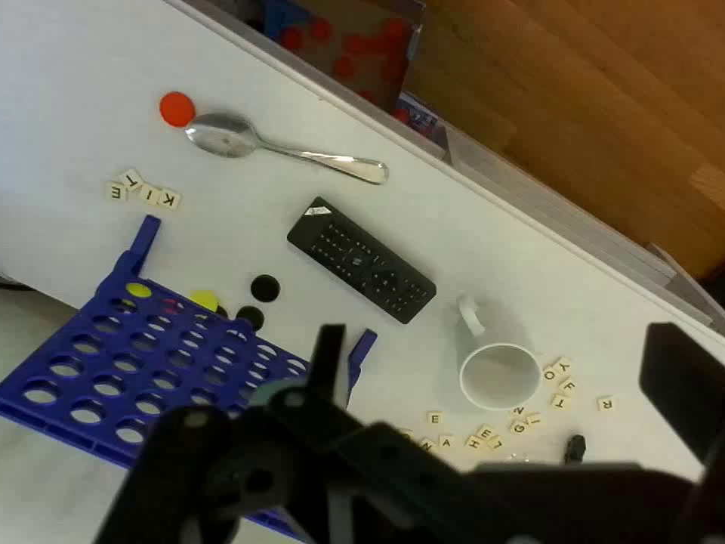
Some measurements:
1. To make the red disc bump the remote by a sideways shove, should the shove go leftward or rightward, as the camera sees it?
rightward
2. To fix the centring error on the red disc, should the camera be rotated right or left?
left
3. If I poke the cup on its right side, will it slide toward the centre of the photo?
yes
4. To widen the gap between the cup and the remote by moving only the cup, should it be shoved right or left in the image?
right
